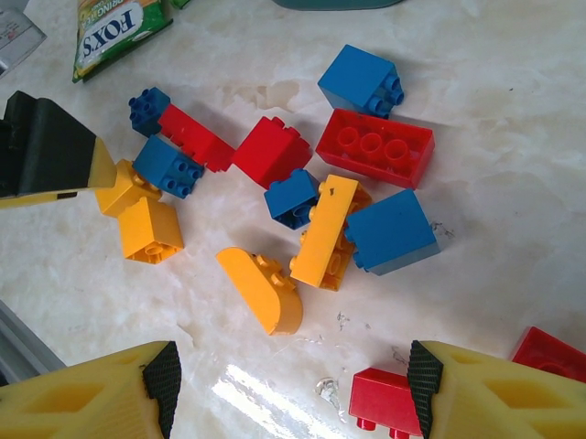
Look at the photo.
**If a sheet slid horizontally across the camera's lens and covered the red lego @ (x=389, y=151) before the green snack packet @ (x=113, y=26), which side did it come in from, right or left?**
right

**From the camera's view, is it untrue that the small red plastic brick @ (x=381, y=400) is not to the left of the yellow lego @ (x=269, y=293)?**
no

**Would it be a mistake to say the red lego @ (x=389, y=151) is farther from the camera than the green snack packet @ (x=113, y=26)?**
yes

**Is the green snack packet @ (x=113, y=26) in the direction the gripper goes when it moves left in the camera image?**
yes

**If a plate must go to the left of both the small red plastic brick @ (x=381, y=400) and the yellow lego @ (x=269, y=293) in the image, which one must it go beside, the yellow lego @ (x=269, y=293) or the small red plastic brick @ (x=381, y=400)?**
the yellow lego

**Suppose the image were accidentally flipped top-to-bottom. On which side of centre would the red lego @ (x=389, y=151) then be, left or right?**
right

